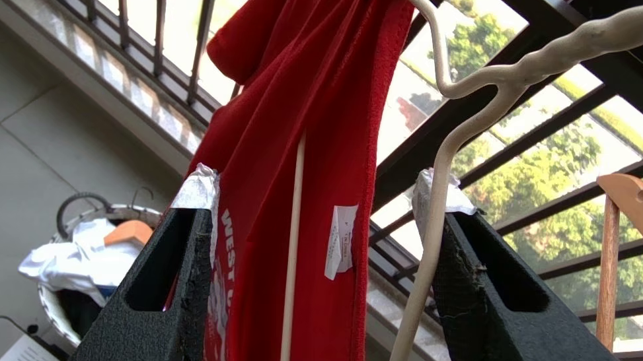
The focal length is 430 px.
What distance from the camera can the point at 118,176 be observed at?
142.6 centimetres

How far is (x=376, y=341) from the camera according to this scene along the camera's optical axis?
1259mm

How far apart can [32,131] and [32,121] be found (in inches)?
1.68

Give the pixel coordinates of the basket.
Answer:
(50, 303)

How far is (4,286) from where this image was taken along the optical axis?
1.18 meters

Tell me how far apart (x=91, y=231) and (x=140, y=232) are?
0.12 metres

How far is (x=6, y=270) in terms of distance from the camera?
1.20 metres

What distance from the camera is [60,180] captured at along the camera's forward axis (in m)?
1.36

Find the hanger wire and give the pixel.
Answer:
[453, 148]

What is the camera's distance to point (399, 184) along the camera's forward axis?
929 mm

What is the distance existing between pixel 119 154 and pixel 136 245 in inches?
22.37

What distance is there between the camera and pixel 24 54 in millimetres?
1502

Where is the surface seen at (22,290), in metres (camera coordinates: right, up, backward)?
(-0.907, -0.335, -1.193)

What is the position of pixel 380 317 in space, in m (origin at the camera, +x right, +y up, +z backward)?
(0.159, -0.374, -1.156)

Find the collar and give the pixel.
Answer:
[321,122]

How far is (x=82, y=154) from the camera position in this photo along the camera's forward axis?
1.42 meters
